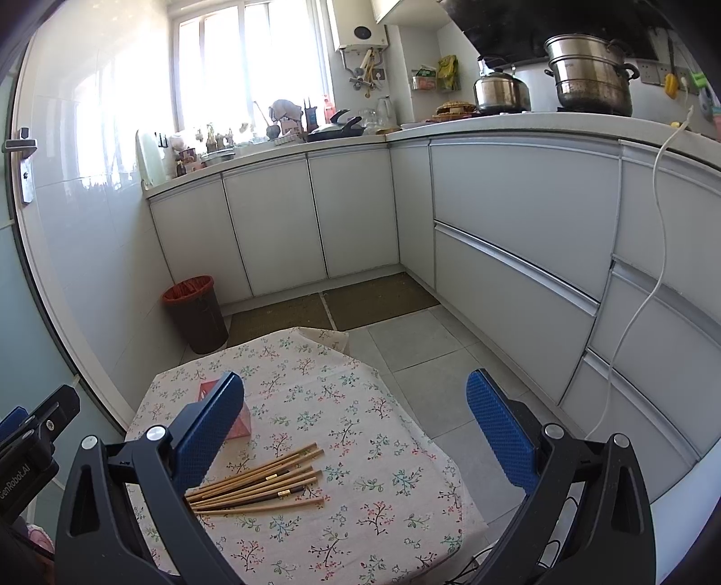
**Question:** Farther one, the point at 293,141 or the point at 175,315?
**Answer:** the point at 293,141

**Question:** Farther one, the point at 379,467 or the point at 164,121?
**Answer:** the point at 164,121

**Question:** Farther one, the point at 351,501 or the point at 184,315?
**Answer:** the point at 184,315

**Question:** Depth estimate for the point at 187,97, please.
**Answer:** approx. 129.0 cm

